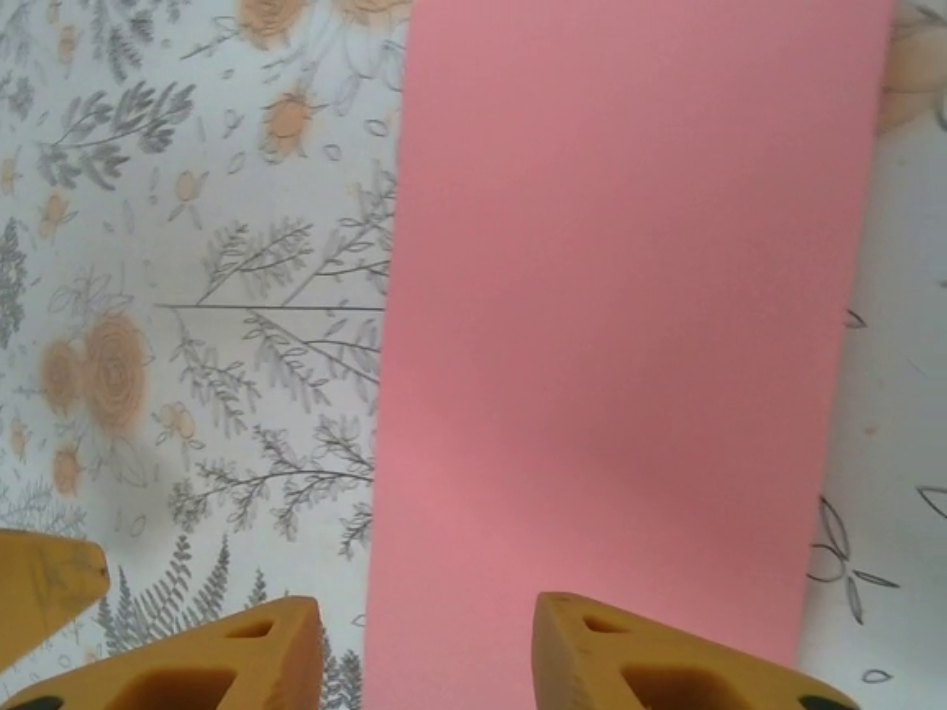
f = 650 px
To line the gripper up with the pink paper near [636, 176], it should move 4 cm right and 5 cm up.
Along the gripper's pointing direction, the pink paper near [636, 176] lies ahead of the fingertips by 6 cm.
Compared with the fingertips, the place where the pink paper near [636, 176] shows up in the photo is higher.
